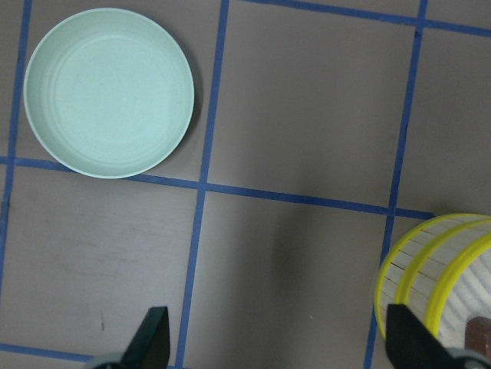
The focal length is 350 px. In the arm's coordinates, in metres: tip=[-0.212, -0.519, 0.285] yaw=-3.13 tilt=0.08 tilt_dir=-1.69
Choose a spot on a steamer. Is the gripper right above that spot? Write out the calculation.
Steamer: pixel (436, 276)
Where the gripper would land: (255, 225)
Offset right in the image ≈ 0.174 m
Offset up in the image ≈ -0.036 m
Image right, in the arm's axes = (cos(yaw), sin(yaw)) = (cos(-3.13), sin(-3.13)) = (-1.000, -0.012)
Image up, in the arm's axes = (-sin(yaw), cos(yaw)) = (0.012, -1.000)
Move = offset right * image right + offset up * image up = 0.174 * (-1.000, -0.012) + (-0.036) * (0.012, -1.000) = (-0.174, 0.034) m
Target = tip + move = (-0.212, -0.519) + (-0.174, 0.034) = (-0.386, -0.485) m
Length of the move = sqrt((-0.174)^2 + 0.034^2) = 0.177 m
Lined up (within 0.02 m)? 0.177 >= 0.02, so no
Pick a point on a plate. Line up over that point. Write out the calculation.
Plate: pixel (107, 92)
Where the gripper would land: (255, 225)
Offset right in the image ≈ -0.183 m
Offset up in the image ≈ 0.168 m
Image right, in the arm's axes = (cos(yaw), sin(yaw)) = (cos(-3.13), sin(-3.13)) = (-1.000, -0.012)
Image up, in the arm's axes = (-sin(yaw), cos(yaw)) = (0.012, -1.000)
Move = offset right * image right + offset up * image up = -0.183 * (-1.000, -0.012) + 0.168 * (0.012, -1.000) = (0.185, -0.166) m
Target = tip + move = (-0.212, -0.519) + (0.185, -0.166) = (-0.027, -0.685) m
Length of the move = sqrt(0.185^2 + (-0.166)^2) = 0.249 m
Already lined up (within 0.02 m)? 0.249 >= 0.02, so no
